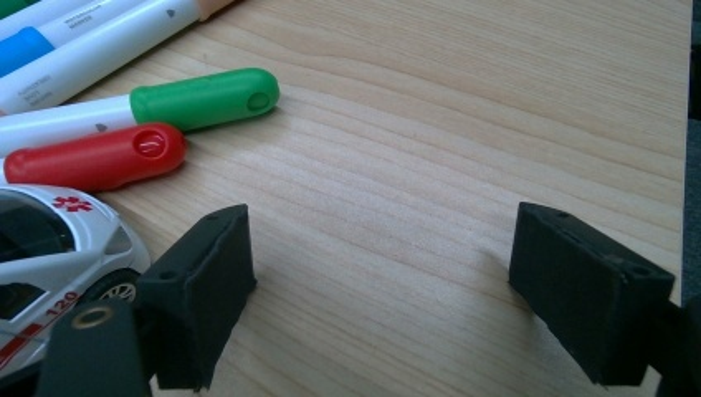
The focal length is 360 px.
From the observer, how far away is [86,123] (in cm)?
11.4

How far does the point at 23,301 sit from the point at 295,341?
6.1 centimetres

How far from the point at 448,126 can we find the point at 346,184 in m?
0.05

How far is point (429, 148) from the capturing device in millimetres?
129

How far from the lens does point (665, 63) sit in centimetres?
15.1

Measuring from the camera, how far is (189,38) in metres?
0.16

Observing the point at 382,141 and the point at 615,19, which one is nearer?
the point at 382,141

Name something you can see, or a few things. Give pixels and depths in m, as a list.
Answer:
- red-capped marker (100, 156): 0.107 m
- toy car (50, 265): 0.080 m

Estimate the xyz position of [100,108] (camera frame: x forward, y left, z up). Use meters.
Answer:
(0.116, 0.081, 0.030)

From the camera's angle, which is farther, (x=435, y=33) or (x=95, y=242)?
(x=435, y=33)

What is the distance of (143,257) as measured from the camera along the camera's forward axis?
0.342ft

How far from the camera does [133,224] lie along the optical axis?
0.11 metres

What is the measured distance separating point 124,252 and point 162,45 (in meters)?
0.10

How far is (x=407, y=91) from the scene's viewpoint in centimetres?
14.2

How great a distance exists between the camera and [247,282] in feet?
0.29

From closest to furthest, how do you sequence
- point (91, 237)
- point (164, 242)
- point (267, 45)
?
point (91, 237) < point (164, 242) < point (267, 45)

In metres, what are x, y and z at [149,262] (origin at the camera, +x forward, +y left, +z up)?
(0.105, 0.059, -0.018)
